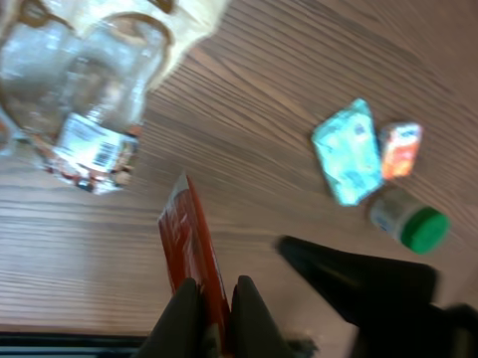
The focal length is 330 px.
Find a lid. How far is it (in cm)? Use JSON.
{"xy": [426, 227], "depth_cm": 43.1}
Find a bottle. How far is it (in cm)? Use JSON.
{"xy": [408, 219], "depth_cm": 44.3}
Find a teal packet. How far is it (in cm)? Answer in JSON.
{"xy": [345, 140], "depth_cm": 39.3}
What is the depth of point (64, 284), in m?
0.361
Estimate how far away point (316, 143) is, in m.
0.385
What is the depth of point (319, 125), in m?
0.391
